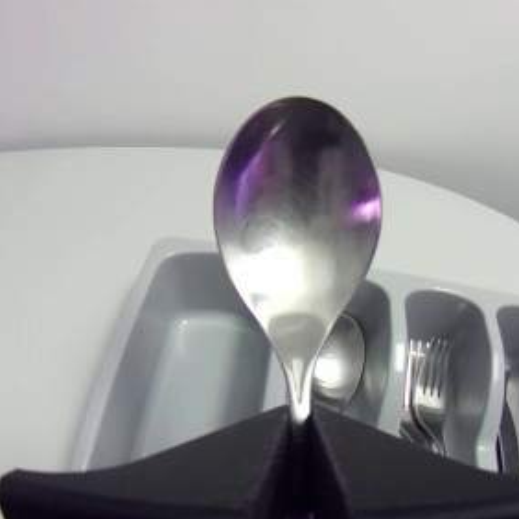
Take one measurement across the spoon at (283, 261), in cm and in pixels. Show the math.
Actual size: about 3.8 cm
Edge pixels: (223, 261), (370, 261)
Size in pixels = 370 - 223 = 147 px
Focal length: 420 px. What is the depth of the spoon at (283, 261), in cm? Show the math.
Depth = focal length * actual size / size in pixels = 420 * 3.8 / 147 = 10.9 cm
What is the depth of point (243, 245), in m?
0.10
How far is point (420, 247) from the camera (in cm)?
38.2
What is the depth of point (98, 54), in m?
0.35
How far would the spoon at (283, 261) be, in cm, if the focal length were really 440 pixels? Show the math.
Depth = focal length * actual size / size in pixels = 440 * 3.8 / 147 = 11.4 cm
